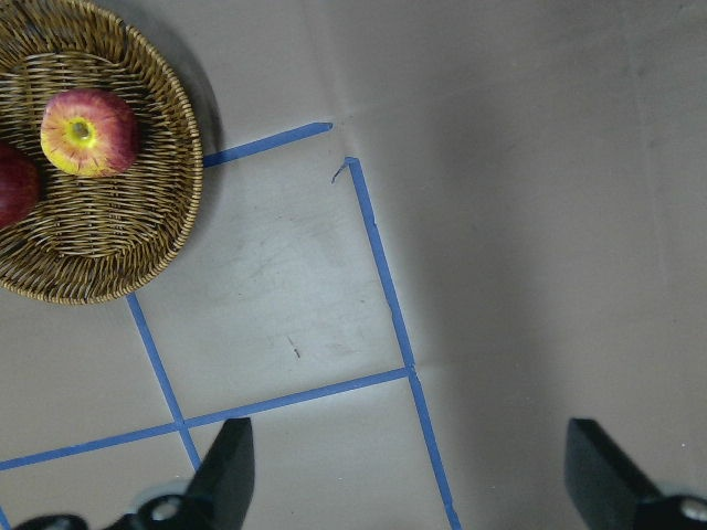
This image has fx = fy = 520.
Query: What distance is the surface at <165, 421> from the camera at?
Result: That's 0.517 meters.
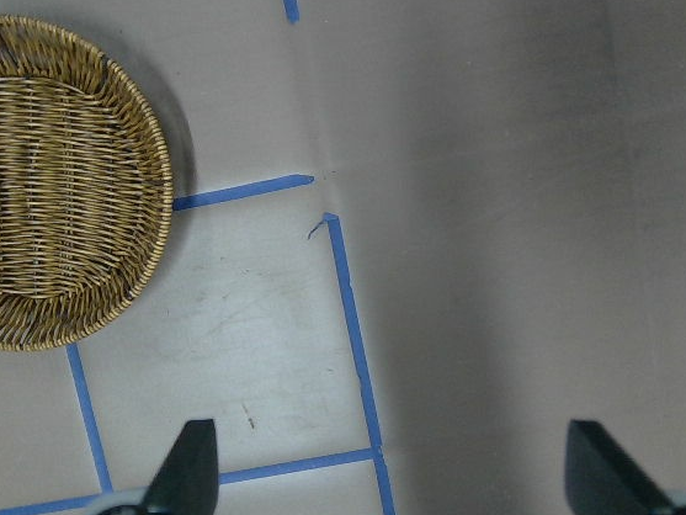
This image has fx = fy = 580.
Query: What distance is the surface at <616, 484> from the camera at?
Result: That's 0.114 meters.
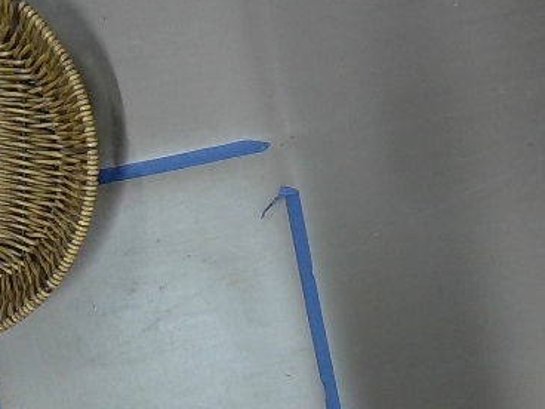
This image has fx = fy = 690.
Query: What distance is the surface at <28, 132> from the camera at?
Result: That's 0.465 meters.
